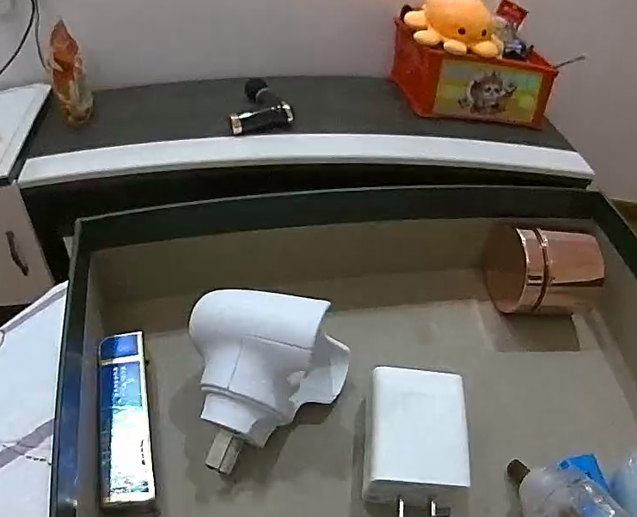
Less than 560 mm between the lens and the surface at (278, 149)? Nope.
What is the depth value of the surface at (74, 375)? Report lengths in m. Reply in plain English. Looking through the camera, the surface at (74, 375) is about 0.165 m away.
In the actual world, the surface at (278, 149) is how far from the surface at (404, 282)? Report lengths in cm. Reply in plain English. distance from the surface at (278, 149) to the surface at (404, 282) is roughly 70.9 cm
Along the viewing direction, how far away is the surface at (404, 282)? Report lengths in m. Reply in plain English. The surface at (404, 282) sits 0.271 m from the camera.
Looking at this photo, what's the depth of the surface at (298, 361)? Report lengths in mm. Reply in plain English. The estimated depth of the surface at (298, 361) from the camera is 173 mm.
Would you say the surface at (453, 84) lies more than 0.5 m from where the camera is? Yep.
